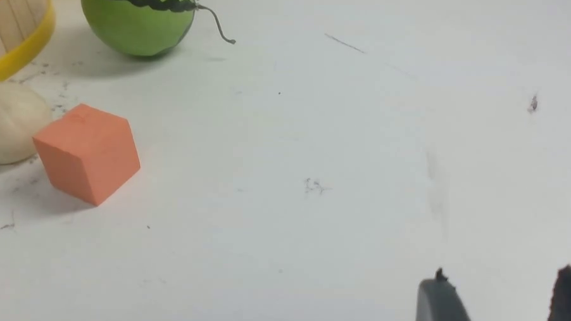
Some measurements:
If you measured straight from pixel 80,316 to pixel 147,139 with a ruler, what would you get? 12.5 centimeters
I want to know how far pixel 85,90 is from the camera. 39.0 centimeters
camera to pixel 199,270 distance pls 27.2 centimeters
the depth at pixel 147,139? 34.8 centimeters
